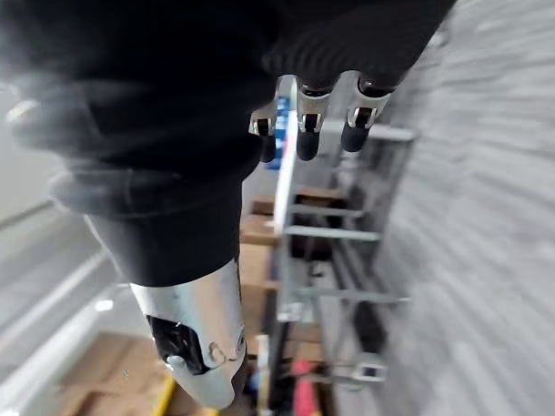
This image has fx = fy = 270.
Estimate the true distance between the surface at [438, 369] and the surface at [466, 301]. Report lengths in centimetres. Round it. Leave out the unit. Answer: 31
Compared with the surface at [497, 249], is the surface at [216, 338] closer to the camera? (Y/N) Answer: Y
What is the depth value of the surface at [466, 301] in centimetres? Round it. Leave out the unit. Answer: 95
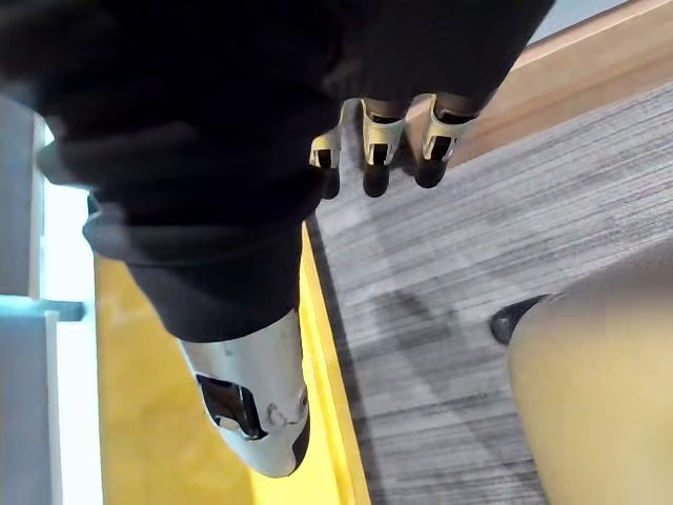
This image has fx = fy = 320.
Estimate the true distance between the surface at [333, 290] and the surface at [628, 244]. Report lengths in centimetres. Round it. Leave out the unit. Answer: 50
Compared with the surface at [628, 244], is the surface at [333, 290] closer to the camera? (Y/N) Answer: N
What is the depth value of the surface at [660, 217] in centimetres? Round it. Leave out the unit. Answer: 48
